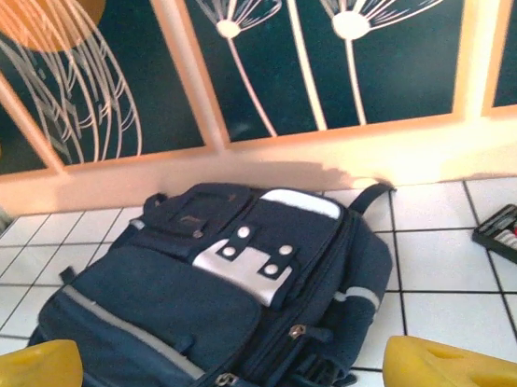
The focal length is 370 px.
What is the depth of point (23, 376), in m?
0.071
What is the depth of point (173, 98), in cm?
55.9
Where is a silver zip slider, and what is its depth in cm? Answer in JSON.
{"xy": [227, 379], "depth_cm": 31.7}
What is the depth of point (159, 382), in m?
0.317
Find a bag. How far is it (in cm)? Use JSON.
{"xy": [223, 315], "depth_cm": 36.4}
